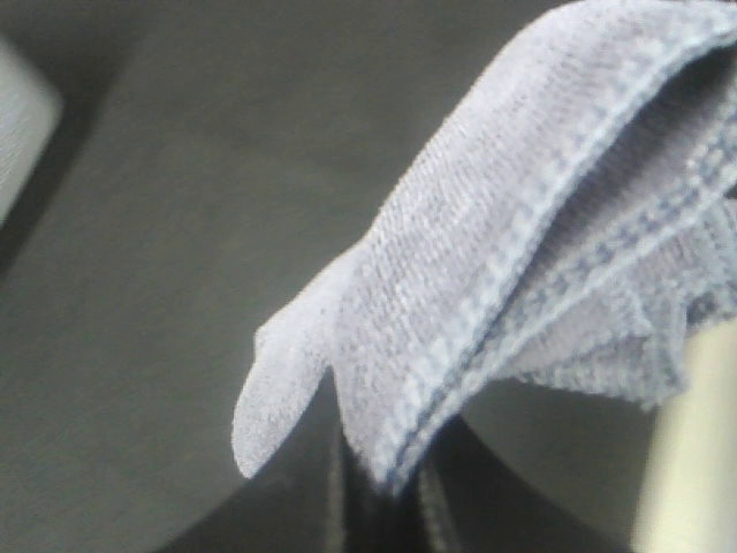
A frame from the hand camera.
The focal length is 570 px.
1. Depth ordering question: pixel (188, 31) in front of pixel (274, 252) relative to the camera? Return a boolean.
False
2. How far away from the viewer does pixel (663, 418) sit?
~41.2 centimeters.
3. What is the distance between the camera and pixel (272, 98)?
~58.5 centimeters.
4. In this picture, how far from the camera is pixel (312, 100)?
~57.4 centimeters.
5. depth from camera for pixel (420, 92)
~55.1 centimeters.
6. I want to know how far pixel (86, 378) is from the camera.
~51.7 centimeters.
